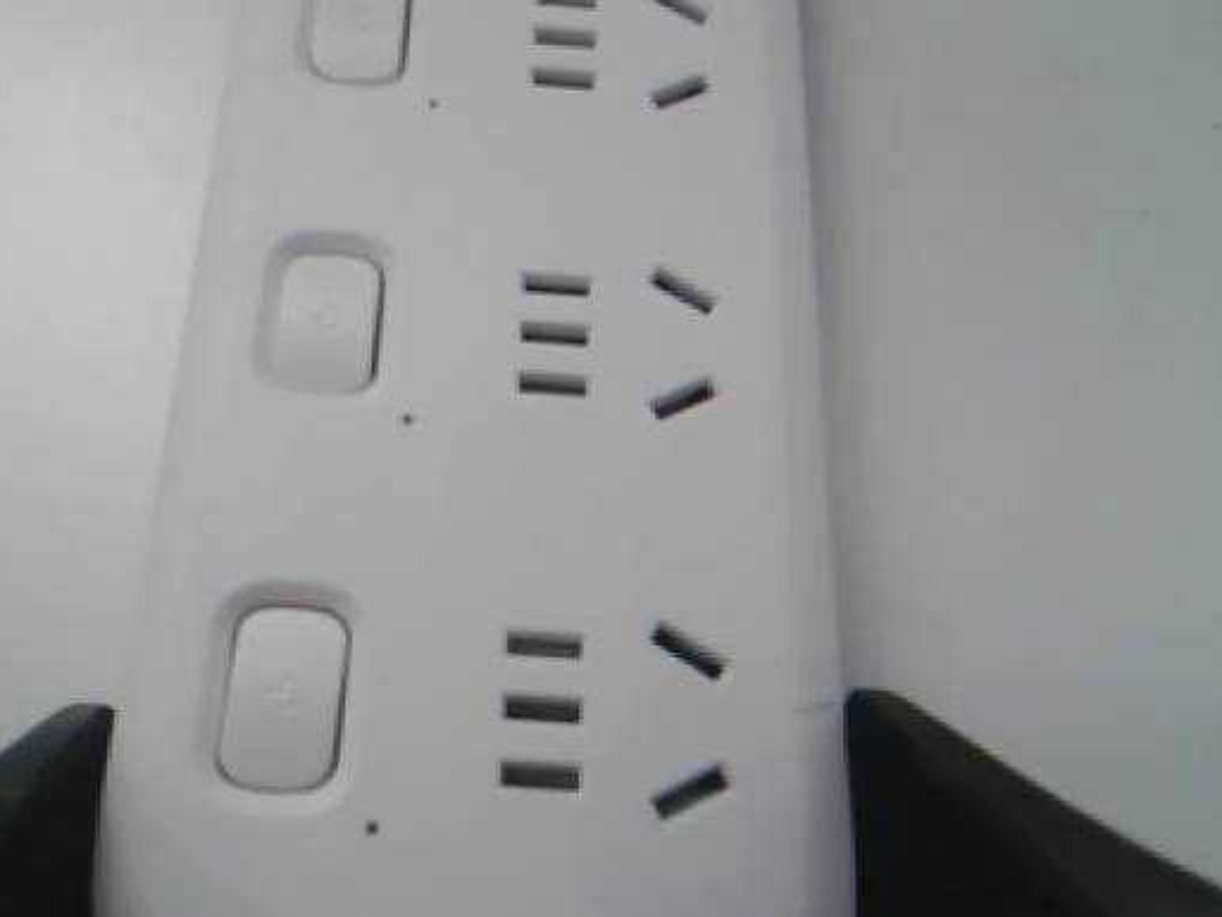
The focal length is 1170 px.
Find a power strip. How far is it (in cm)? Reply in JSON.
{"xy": [477, 780], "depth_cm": 10.5}
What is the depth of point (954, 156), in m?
0.183
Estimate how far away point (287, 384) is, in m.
0.119
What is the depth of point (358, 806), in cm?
10.3
